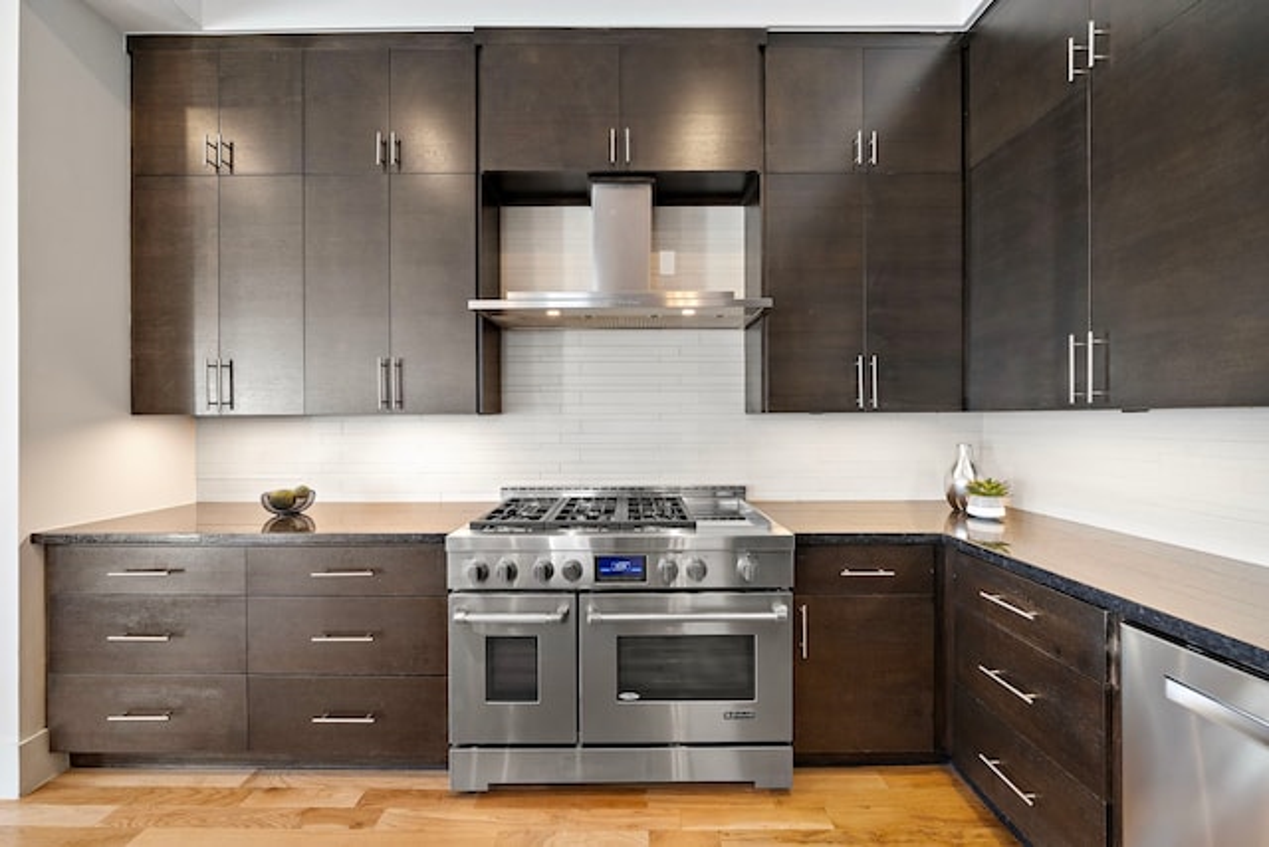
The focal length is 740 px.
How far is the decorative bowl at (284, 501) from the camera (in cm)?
292.3
